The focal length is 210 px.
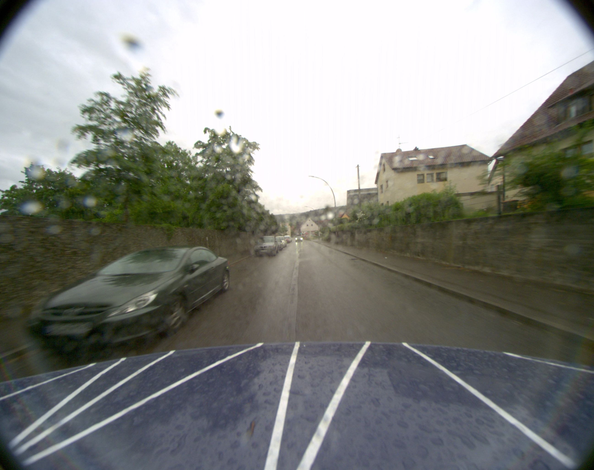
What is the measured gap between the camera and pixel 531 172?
524cm

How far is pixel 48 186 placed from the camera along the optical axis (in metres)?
31.9

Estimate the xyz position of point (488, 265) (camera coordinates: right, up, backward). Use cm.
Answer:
(575, -86, -630)

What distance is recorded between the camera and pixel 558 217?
478 centimetres

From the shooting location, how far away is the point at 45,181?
1181 inches

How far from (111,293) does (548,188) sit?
9.29m

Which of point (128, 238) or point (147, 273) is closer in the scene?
point (147, 273)

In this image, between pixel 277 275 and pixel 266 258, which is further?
pixel 266 258

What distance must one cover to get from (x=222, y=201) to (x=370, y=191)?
35.2 m

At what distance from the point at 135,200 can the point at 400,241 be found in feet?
41.8

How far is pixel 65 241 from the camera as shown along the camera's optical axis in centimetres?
565

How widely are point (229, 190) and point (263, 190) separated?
7099mm

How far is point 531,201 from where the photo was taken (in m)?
5.66

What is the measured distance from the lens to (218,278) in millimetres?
5409

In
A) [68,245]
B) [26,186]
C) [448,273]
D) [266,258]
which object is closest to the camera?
[68,245]

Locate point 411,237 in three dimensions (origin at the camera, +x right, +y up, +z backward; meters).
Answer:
(5.85, -0.01, -10.72)

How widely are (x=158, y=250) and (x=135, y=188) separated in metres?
3.12

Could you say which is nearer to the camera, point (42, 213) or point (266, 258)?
point (266, 258)

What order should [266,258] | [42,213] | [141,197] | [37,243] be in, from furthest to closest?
[42,213]
[266,258]
[141,197]
[37,243]

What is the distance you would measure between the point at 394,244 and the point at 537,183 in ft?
24.3

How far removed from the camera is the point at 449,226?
7959 millimetres

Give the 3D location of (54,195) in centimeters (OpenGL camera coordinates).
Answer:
(-3442, 583, -2943)

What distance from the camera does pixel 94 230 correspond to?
21.3ft
